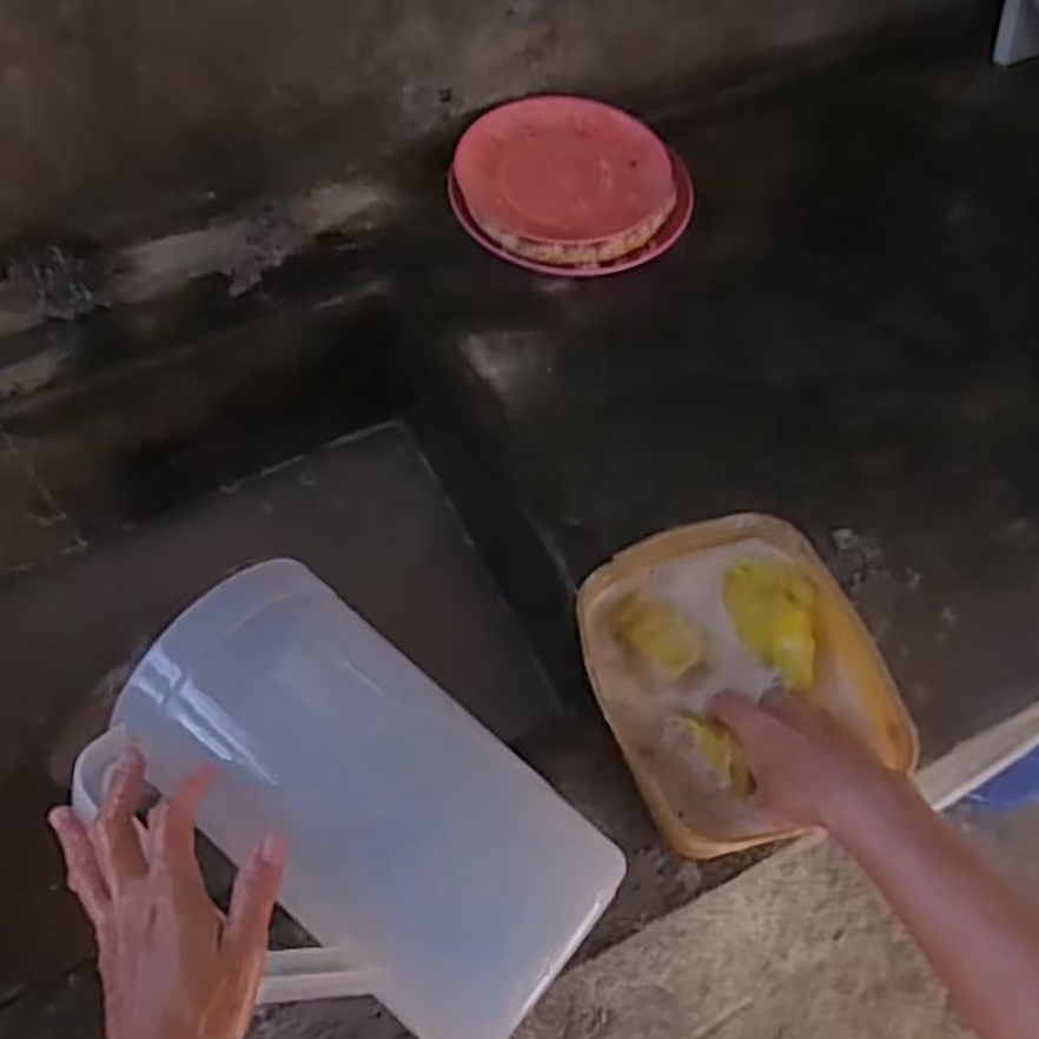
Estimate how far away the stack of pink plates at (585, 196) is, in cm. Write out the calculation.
Edges: (446, 185), (692, 185)
True size ≈ 23.0 cm
Size in pixels = 692 - 446 = 246 px
Focal length ≈ 930 px
Depth = focal length · true size / size in pixels = 930 · 23.0 / 246 = 87.0 cm
